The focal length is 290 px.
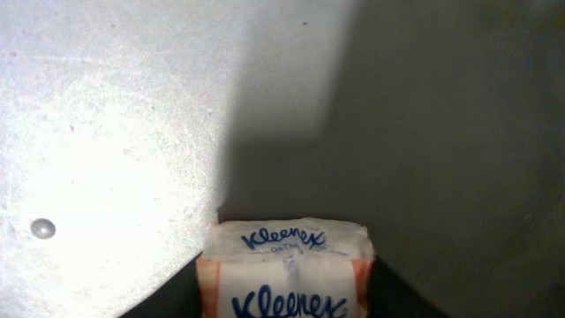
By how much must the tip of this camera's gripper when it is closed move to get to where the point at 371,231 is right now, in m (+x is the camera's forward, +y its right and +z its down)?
(0.003, 0.031, -0.009)

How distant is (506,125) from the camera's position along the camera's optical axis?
9.5 centimetres

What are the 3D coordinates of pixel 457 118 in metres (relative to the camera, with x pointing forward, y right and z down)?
(0.093, 0.057, -0.013)

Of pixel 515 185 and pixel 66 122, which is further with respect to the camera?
pixel 515 185

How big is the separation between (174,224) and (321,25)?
0.075 metres

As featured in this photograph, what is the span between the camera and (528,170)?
0.328ft

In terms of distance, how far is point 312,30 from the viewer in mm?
82

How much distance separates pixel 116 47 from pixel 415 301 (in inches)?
3.80

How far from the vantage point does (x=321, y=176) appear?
0.092 metres

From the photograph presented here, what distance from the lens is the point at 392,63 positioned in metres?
0.086

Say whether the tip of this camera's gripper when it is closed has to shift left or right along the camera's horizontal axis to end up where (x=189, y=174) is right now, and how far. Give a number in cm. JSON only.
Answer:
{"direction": "left", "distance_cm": 2.8}

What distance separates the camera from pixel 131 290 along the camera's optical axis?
0.094 meters

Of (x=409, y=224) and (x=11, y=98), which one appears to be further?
(x=409, y=224)

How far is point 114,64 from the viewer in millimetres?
79

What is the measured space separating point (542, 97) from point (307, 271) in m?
0.097

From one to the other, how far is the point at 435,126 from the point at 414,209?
0.095ft

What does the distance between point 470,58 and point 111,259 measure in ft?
0.428

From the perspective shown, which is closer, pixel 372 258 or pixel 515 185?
pixel 372 258

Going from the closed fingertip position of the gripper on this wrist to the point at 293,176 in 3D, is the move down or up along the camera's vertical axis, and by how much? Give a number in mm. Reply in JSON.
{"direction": "up", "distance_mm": 28}

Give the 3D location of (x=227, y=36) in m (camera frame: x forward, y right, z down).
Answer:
(0.080, -0.016, -0.034)

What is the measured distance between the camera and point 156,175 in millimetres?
87

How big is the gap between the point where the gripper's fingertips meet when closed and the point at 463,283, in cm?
7.1

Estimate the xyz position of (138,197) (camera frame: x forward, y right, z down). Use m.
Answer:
(0.088, -0.045, 0.012)

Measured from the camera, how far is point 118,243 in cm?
9.0

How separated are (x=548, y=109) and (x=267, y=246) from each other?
104 mm
